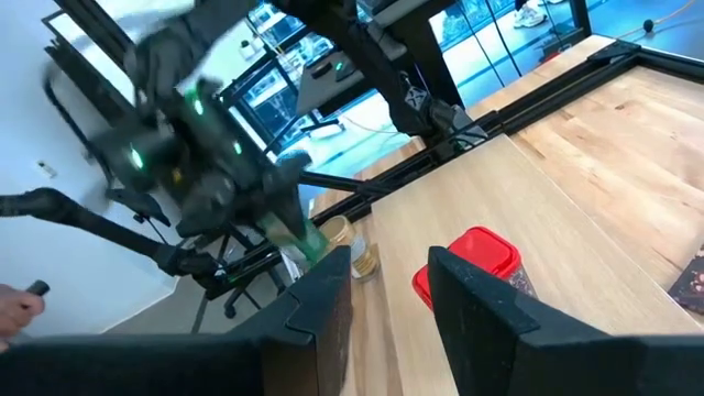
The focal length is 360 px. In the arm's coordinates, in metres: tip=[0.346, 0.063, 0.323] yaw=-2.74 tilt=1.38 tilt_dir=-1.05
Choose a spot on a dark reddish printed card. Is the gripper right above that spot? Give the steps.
Dark reddish printed card: pixel (685, 292)
Spot straight below the gripper: below the picture
Offset right in the picture ≈ 0.168 m
Offset up in the picture ≈ 0.159 m
Picture right, in the arm's axes = (cos(yaw), sin(yaw)) = (cos(-2.74), sin(-2.74)) = (-0.920, -0.391)
Picture up, in the arm's axes = (-sin(yaw), cos(yaw)) = (0.391, -0.920)
Move = offset right × picture right + offset up × picture up = 0.168 × (-0.920, -0.391) + 0.159 × (0.391, -0.920) = (-0.092, -0.212) m
New position = tip + move = (0.346, 0.063) + (-0.092, -0.212) = (0.254, -0.149) m
Distance to move = √((-0.092)² + (-0.212)²) = 0.231 m
Lined up (within 0.02 m)? 0.231 ≥ 0.02, so no
